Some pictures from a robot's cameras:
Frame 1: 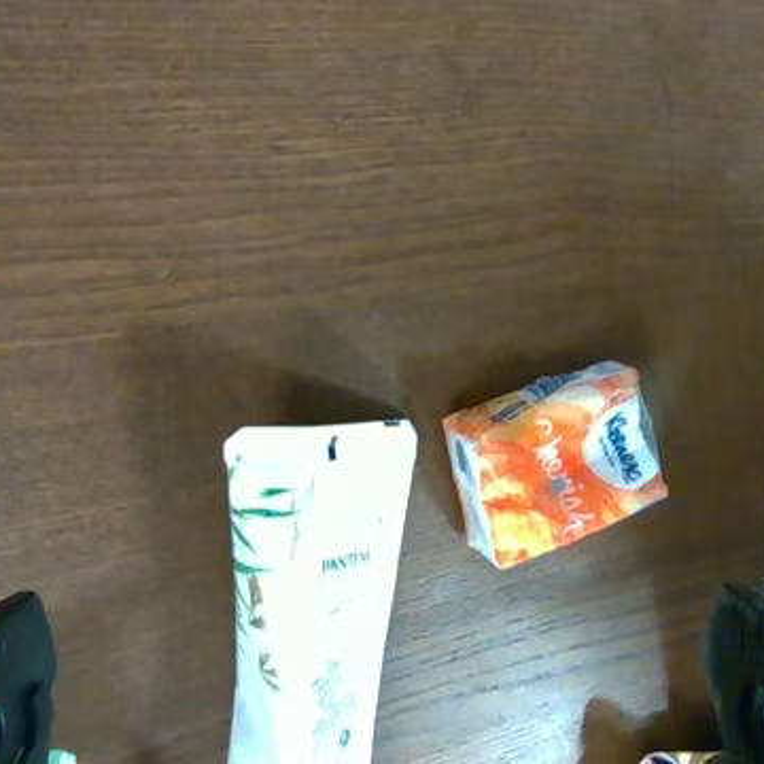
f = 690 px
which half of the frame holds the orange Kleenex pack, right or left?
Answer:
Right.
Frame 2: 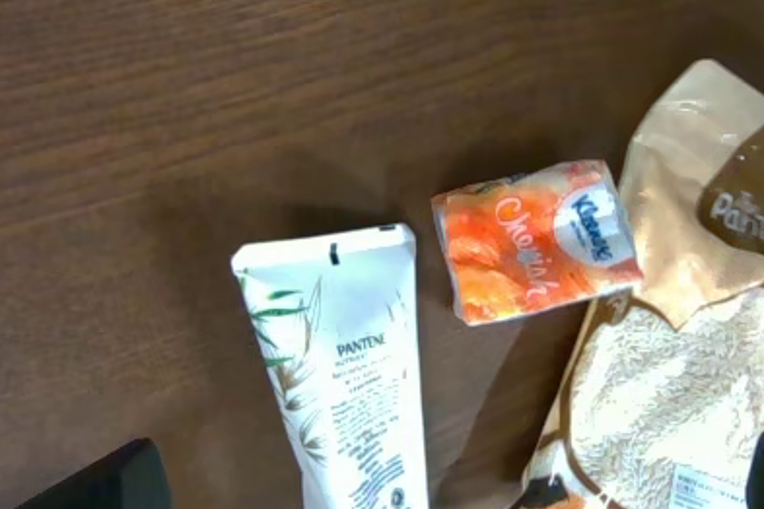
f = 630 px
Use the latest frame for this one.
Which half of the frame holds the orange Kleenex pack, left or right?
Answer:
Right.
